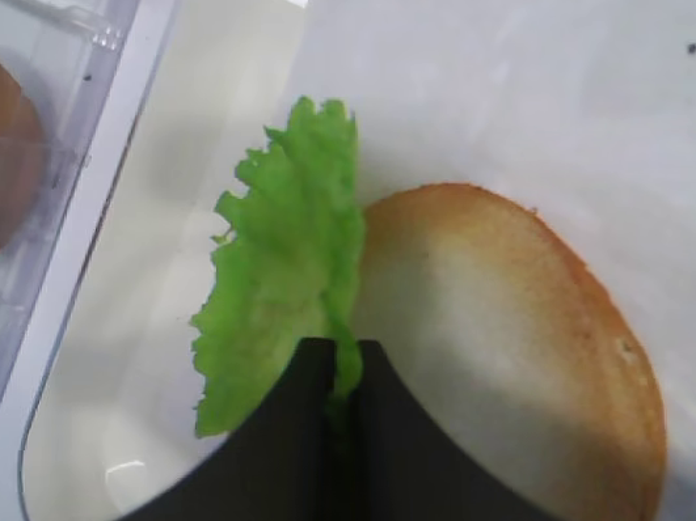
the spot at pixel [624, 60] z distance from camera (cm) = 13.8
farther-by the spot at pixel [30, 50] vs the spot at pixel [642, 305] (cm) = 12.3
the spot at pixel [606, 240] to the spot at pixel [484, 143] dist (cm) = 3.6
